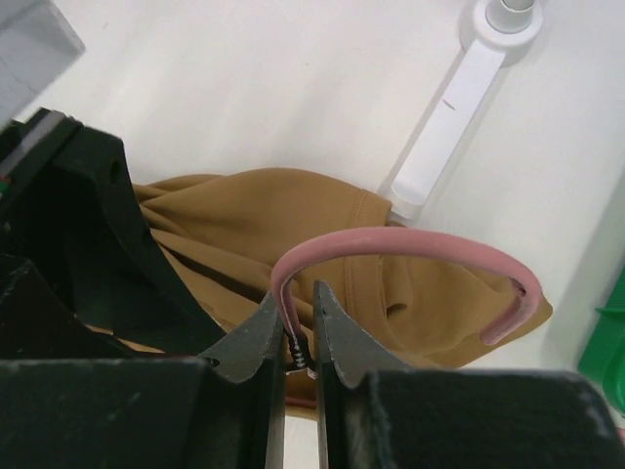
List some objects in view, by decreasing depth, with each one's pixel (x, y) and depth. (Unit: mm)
1. white lamp base: [494, 35], 301 mm
2. brown cloth: [224, 235], 297 mm
3. green plastic container: [603, 361], 257 mm

